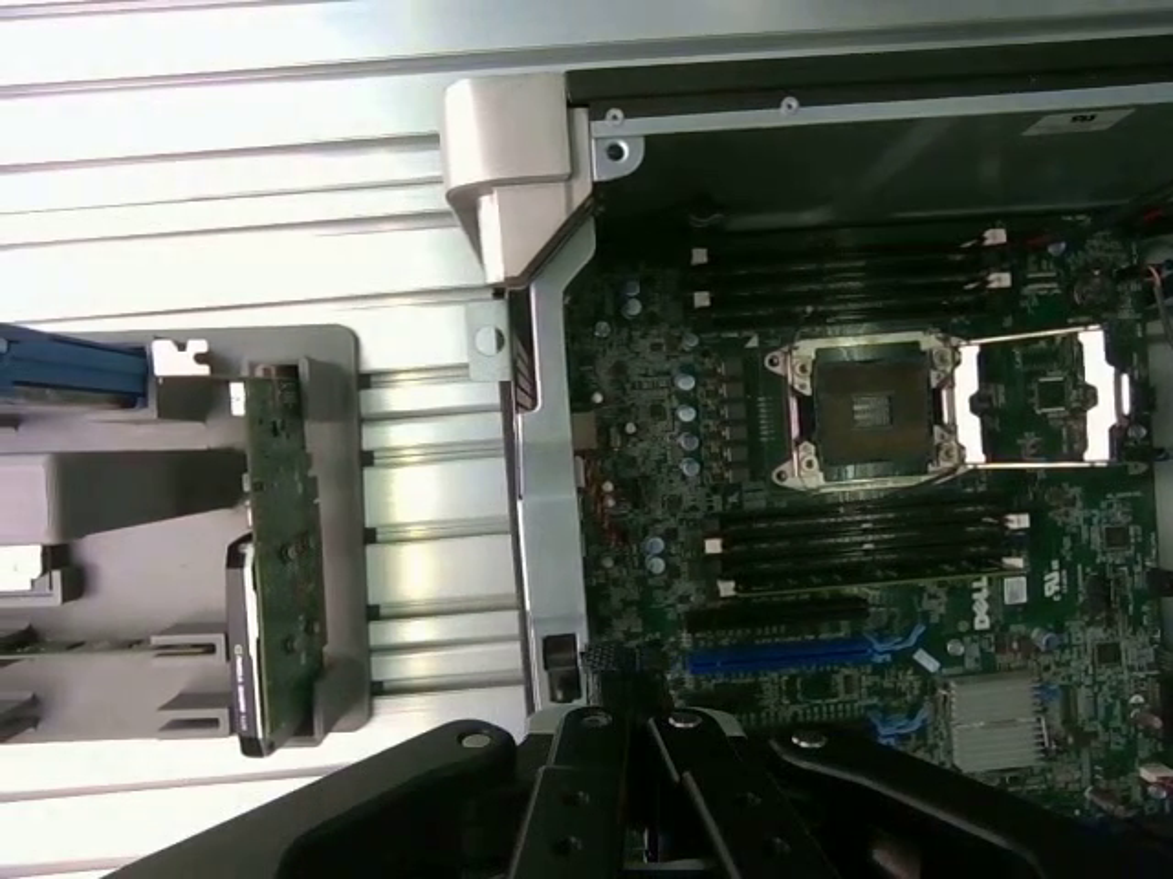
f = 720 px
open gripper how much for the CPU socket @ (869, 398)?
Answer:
Around 80 mm across.
